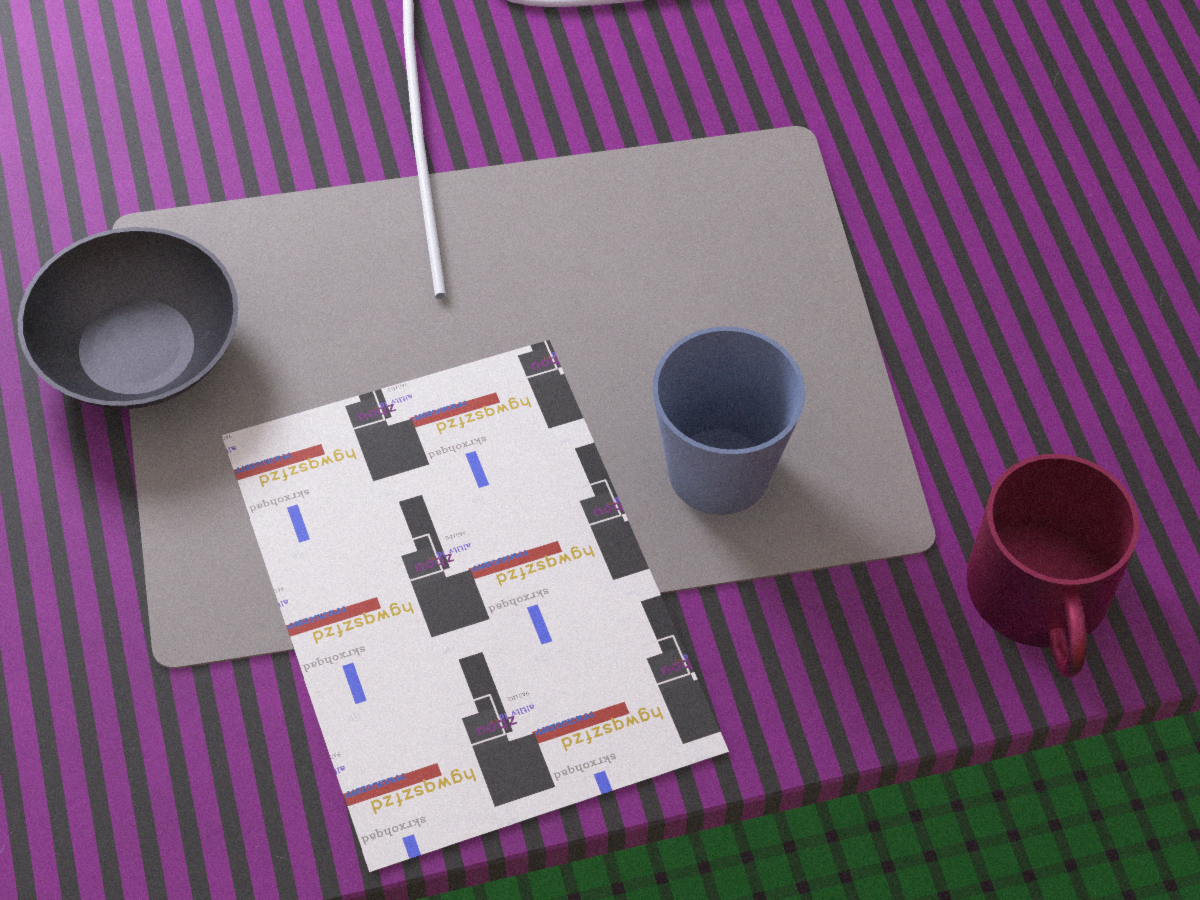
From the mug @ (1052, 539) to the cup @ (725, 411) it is 0.21 m.
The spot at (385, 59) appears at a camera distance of 1.57 m.
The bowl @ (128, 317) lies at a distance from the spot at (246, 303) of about 0.07 m.
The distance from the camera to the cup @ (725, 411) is 1.40 m.
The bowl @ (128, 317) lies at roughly 1.45 m from the camera.
